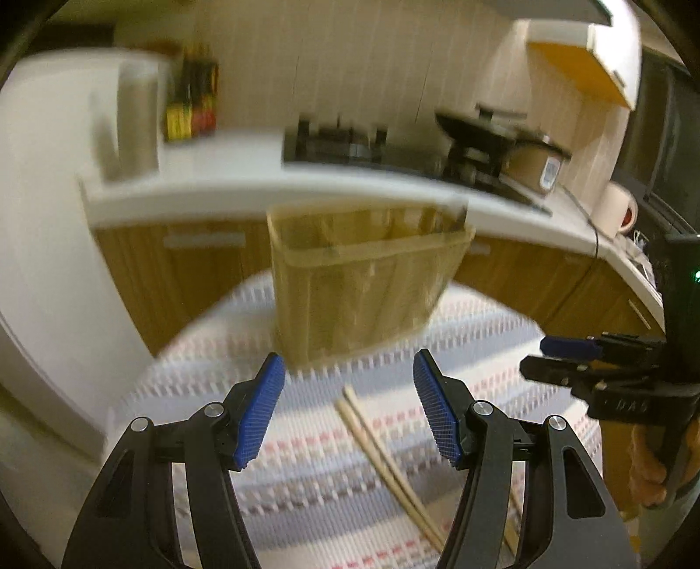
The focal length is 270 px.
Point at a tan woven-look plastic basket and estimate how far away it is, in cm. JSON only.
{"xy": [363, 273], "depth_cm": 19.9}
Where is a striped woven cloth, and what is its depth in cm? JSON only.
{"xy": [317, 506], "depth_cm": 17.0}
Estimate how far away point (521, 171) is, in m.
0.820
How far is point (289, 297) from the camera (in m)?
0.195
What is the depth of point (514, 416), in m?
0.251
